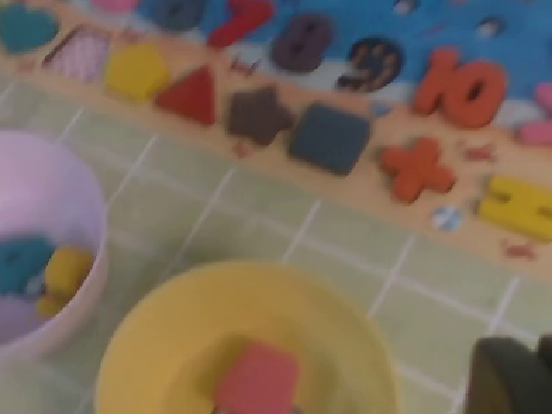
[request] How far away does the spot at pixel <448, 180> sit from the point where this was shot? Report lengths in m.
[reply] About 0.409 meters
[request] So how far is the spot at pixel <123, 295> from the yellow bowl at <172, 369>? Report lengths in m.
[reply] About 0.050 meters
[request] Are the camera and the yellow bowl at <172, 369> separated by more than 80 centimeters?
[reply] Nope
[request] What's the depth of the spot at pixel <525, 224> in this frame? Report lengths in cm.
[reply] About 39.2 centimeters
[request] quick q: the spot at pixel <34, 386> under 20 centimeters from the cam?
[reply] Nope
